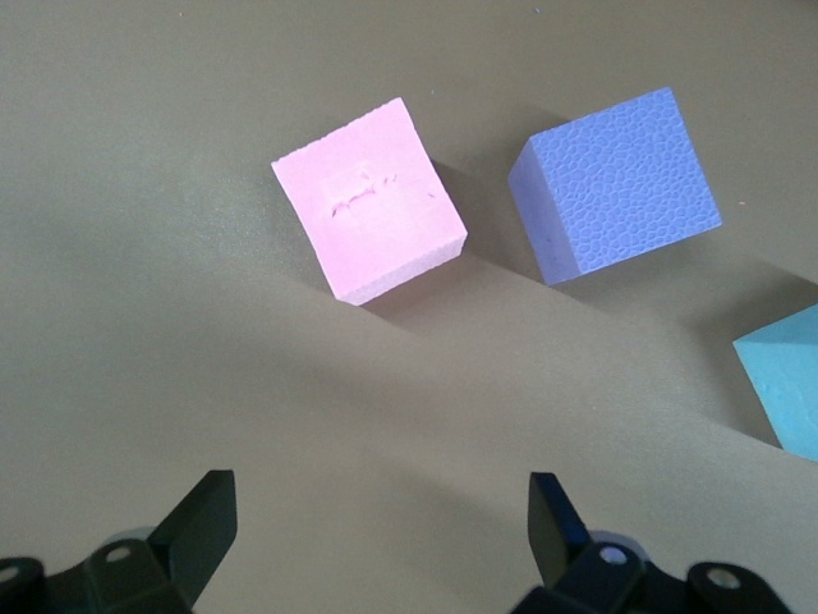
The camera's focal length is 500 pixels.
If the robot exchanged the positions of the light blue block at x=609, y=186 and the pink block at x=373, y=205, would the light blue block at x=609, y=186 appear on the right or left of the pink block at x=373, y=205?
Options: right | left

left

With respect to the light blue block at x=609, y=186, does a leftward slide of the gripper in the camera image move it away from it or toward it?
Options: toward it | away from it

away from it

